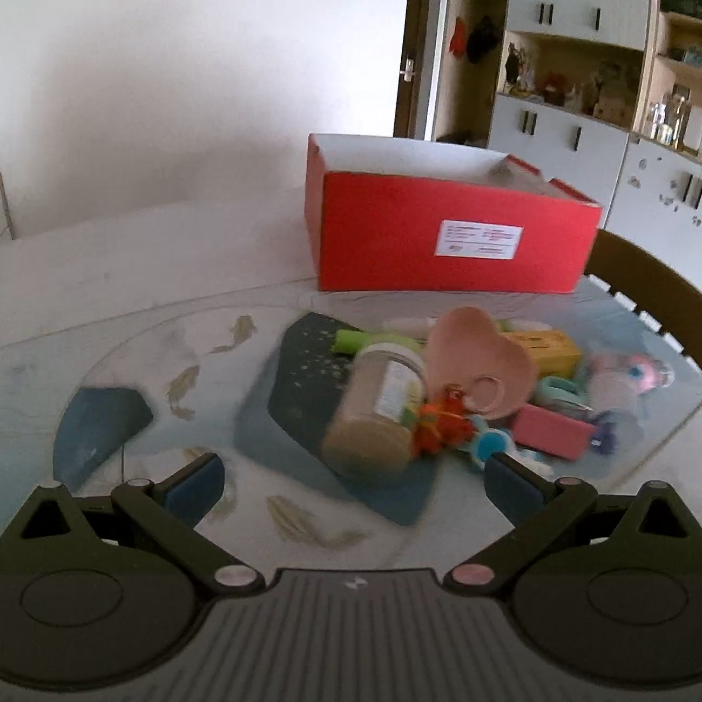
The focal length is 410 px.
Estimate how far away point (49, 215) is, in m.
0.864
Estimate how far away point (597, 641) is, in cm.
3.7
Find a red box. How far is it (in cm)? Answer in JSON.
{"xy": [396, 213], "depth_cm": 29.4}
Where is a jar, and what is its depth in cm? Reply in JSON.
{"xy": [369, 434], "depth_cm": 18.0}
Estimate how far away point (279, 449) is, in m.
0.204
